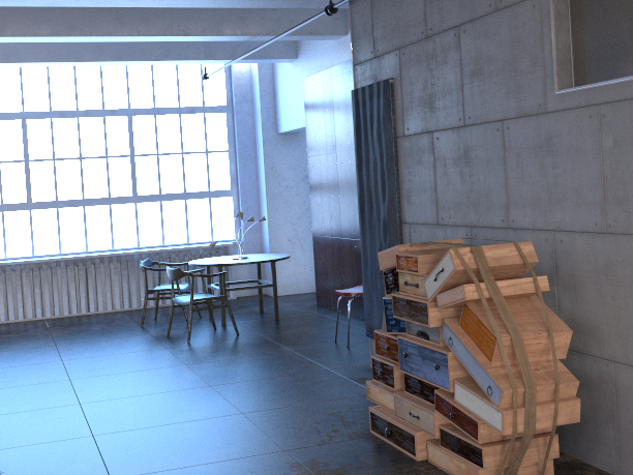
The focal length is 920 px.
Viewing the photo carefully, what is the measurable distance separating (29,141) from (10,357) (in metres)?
4.31

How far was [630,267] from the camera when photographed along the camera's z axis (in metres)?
4.76

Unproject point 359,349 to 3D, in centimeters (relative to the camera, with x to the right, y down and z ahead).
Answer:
(44, 112, 928)

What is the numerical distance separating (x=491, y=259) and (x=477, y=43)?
5.73 ft

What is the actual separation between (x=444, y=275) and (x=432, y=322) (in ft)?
1.20

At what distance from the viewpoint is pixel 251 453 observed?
5917 millimetres

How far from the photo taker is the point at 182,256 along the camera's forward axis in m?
13.8

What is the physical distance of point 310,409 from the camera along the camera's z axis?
6.97 metres

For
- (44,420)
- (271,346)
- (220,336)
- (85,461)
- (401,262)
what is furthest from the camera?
(220,336)

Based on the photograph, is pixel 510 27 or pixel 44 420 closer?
pixel 510 27

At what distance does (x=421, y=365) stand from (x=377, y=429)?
80 cm

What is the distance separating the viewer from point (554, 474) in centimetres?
513

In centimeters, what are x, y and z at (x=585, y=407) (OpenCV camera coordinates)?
(154, 97, 525)

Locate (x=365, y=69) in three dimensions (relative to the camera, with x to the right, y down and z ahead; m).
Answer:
(0.43, -1.45, 7.89)

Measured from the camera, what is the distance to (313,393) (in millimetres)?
7468

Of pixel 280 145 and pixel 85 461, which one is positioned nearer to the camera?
pixel 85 461

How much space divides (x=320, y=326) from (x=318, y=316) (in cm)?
85

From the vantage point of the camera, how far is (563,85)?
17.2 ft

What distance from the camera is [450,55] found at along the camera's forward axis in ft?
21.1

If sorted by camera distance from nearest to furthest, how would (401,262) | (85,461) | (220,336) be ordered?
(401,262), (85,461), (220,336)

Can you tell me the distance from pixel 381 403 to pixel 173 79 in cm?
898

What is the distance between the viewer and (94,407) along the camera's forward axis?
7.51 meters

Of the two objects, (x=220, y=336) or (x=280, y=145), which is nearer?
(x=220, y=336)
